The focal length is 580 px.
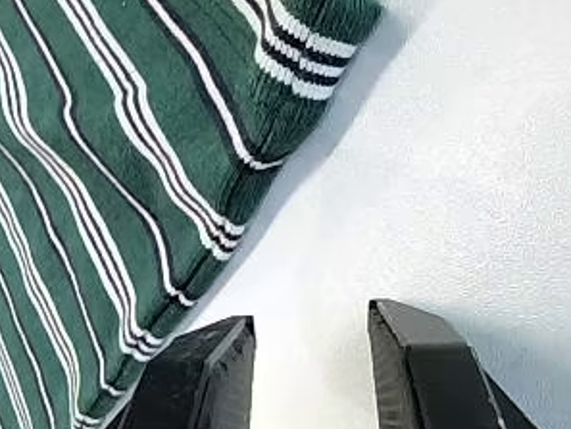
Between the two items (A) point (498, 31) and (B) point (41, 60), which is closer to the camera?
(A) point (498, 31)

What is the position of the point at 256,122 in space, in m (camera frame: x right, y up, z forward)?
(-0.006, 0.018, 0.122)

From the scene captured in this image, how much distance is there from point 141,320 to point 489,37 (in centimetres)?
10.1

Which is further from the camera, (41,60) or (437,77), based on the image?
(41,60)

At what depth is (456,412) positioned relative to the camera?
6.3cm

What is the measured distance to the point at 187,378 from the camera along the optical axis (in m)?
0.069

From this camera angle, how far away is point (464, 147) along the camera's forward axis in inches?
3.97

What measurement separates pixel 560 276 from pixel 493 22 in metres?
0.042

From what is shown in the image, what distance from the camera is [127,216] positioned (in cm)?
15.4

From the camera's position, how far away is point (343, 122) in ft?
0.381

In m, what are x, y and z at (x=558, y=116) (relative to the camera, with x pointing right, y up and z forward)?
(0.041, 0.014, 0.092)

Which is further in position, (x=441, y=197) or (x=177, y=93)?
(x=177, y=93)

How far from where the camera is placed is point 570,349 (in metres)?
0.087

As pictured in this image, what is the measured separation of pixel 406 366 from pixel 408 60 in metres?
0.060

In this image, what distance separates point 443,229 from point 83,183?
10.8cm

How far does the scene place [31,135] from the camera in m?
0.187

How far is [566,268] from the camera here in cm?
8.9

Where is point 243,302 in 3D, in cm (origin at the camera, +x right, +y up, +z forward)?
(-1.0, -2.0, 13.1)

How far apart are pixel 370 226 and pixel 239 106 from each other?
0.038m

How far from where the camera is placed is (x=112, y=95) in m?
0.159

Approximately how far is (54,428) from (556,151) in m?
0.166
